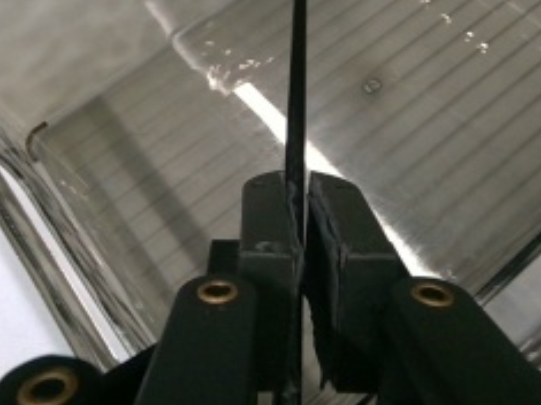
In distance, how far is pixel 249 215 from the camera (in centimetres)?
8.7

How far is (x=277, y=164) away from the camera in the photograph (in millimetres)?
198

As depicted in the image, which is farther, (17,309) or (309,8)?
(309,8)

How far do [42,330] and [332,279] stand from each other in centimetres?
14.5

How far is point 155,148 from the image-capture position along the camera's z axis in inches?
7.99

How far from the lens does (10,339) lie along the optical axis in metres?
0.18

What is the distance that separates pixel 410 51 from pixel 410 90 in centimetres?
1.9

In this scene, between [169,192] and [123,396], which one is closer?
[123,396]

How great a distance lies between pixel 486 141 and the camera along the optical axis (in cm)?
19.9

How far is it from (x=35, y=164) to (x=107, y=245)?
46 millimetres

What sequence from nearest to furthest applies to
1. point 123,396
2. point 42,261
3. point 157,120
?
point 123,396
point 42,261
point 157,120

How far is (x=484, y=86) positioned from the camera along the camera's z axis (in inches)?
8.11

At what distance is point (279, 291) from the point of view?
7.6 centimetres

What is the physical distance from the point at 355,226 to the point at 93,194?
14.3 centimetres

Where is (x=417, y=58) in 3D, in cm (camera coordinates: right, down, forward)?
(6.2, -6.1, 21.1)

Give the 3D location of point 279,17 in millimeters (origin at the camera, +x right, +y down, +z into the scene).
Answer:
(4, -83, 219)

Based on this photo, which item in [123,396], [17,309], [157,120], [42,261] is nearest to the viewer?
[123,396]

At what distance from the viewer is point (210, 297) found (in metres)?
0.07

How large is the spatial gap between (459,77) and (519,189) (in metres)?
0.05

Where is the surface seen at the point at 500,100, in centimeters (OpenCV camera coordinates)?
(9.3, -4.2, 20.4)

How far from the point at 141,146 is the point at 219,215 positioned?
0.04 meters

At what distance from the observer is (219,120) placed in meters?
0.20

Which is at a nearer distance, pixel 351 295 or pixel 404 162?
pixel 351 295
